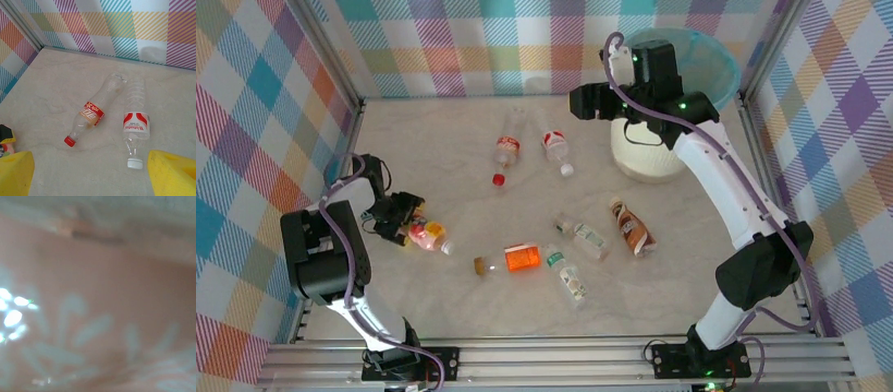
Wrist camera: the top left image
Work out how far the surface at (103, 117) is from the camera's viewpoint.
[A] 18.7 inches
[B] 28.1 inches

[A] 18.7 inches

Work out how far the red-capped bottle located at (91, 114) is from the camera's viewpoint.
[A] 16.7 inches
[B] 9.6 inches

[A] 16.7 inches

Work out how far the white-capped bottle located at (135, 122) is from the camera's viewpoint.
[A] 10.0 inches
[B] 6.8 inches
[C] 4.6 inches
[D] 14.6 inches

[D] 14.6 inches

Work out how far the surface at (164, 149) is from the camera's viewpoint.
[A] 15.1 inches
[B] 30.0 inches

[A] 15.1 inches

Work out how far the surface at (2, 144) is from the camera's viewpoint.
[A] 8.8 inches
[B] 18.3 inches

[B] 18.3 inches

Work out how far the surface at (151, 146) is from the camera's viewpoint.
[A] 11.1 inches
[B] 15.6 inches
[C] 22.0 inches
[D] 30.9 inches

[B] 15.6 inches

